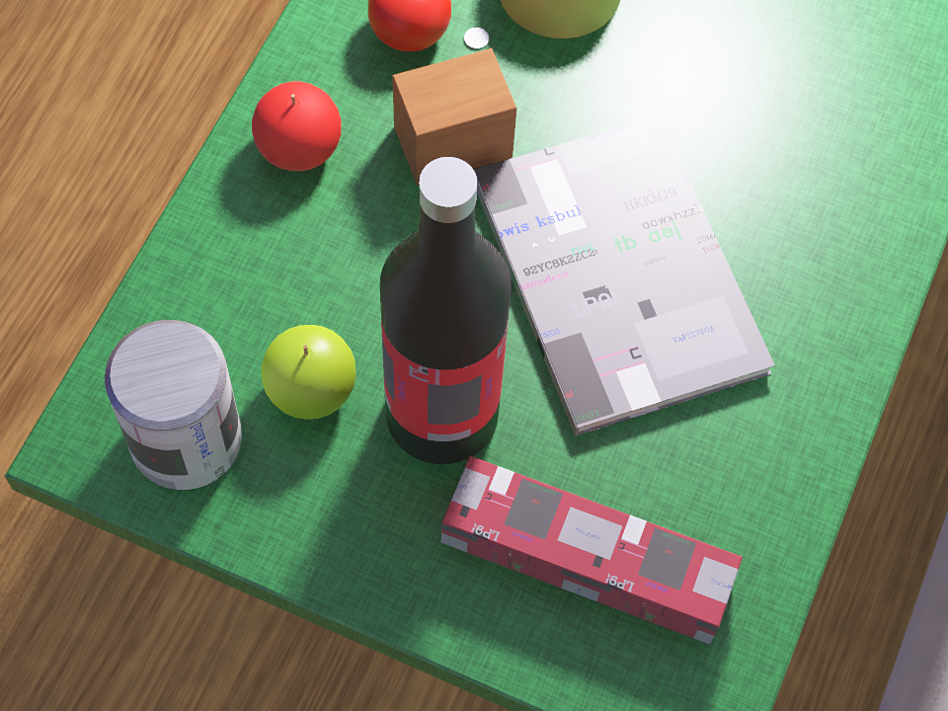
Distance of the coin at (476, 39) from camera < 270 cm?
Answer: Yes
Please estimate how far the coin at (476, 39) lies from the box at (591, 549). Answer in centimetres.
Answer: 42 cm
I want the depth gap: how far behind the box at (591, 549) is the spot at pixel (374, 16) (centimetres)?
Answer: 17 cm
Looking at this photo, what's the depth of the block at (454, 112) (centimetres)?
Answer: 121 cm
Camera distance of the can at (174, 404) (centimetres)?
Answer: 107 cm
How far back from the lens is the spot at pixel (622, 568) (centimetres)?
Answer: 110 cm
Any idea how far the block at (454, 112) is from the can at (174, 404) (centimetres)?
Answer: 30 cm
